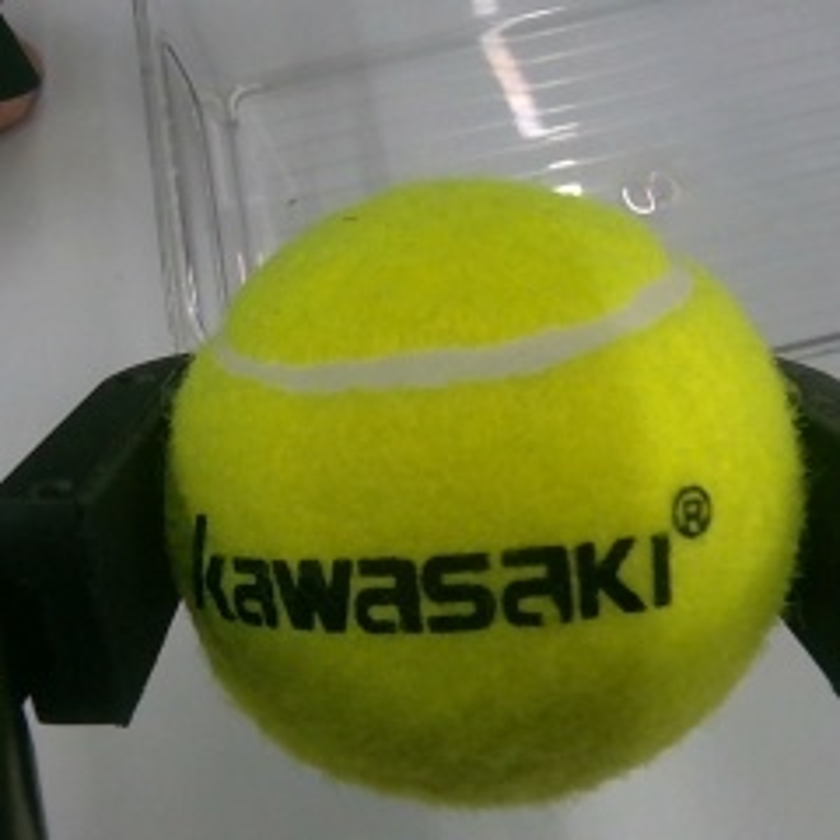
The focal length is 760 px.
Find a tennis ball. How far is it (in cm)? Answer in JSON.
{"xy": [484, 495], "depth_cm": 6.4}
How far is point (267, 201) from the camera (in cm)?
25.1
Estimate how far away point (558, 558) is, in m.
0.06
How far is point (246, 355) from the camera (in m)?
0.07
